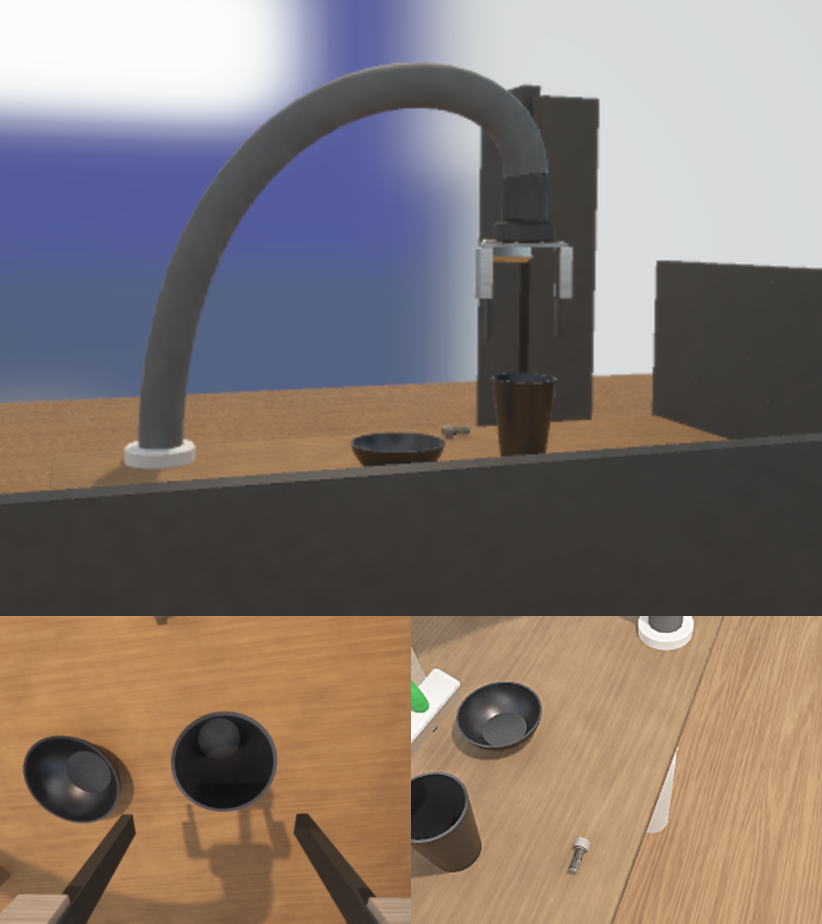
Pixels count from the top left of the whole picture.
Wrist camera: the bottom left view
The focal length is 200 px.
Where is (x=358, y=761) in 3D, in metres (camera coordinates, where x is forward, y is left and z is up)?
(0.268, -0.205, 0.012)

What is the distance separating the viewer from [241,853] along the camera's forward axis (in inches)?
12.91

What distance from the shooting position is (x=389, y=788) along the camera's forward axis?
0.280 meters

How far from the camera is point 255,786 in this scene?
0.180 m

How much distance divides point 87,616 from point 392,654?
34.1 centimetres

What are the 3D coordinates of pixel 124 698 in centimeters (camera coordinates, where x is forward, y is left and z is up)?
(24.9, 10.1, 8.9)

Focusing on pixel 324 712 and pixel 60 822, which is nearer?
pixel 324 712

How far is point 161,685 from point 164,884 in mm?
326

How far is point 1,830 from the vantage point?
0.326 metres

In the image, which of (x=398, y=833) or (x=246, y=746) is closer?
(x=246, y=746)

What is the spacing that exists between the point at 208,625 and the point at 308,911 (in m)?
0.481

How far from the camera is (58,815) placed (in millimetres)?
266

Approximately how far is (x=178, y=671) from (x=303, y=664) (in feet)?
0.472

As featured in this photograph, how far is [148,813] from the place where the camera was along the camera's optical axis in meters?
0.306

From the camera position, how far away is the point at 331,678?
0.767ft

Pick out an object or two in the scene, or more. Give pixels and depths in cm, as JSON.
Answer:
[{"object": "cup", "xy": [224, 761], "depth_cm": 26.1}, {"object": "bowl", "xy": [72, 778], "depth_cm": 28.5}]

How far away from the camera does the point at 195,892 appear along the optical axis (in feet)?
1.188

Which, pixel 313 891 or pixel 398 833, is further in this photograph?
pixel 313 891
